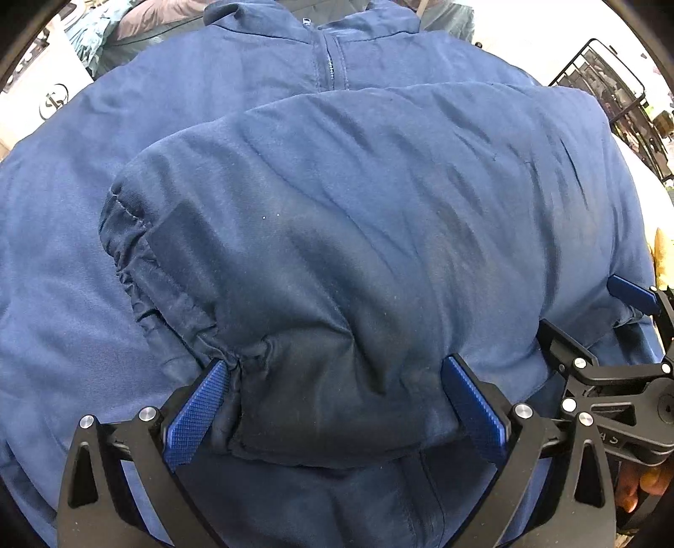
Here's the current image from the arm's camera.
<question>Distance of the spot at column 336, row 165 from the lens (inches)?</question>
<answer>About 3.9 inches.</answer>
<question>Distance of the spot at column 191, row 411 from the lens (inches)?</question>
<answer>About 2.8 inches.</answer>
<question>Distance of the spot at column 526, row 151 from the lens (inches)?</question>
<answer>About 4.2 inches.</answer>
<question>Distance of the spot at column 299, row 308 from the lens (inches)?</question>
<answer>About 3.6 inches.</answer>
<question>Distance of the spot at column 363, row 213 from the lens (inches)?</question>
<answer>About 3.8 inches.</answer>
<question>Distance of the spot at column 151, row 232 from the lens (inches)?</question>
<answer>About 3.6 inches.</answer>
